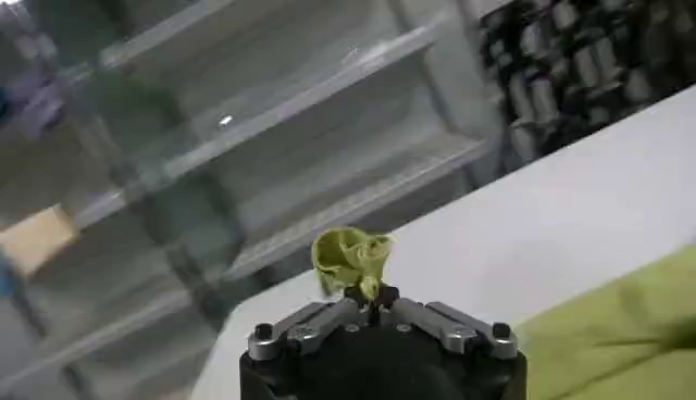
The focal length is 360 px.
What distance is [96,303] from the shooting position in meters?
1.507

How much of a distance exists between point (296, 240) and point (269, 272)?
443mm

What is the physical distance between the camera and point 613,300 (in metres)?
0.305

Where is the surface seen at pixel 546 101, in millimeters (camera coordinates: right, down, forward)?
(618, -322, 1117)

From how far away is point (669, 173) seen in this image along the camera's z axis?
1.397 ft

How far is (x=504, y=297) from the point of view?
14.67 inches

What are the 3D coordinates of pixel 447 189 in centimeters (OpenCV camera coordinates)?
(39.8, -6.0, 145.5)

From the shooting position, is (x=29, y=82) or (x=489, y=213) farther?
(x=29, y=82)

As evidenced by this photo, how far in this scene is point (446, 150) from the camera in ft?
3.913

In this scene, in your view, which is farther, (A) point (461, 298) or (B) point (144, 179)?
(B) point (144, 179)

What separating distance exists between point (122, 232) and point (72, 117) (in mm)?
654

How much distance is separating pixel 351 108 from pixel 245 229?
25.30 inches

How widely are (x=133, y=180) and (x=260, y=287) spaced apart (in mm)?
677

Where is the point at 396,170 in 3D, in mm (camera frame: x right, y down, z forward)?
(165, -120, 1256)

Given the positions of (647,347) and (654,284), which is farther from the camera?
(654,284)

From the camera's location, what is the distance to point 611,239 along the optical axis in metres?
0.372

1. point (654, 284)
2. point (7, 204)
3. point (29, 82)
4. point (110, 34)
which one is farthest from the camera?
point (7, 204)

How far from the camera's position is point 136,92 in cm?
123.8

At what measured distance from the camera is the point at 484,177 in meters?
1.528

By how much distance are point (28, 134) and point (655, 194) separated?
1.377m

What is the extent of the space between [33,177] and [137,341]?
2.514 ft

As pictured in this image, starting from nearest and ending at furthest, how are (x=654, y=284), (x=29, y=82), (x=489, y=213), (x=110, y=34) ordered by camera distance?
(x=654, y=284) < (x=489, y=213) < (x=29, y=82) < (x=110, y=34)

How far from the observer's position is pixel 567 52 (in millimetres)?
1148
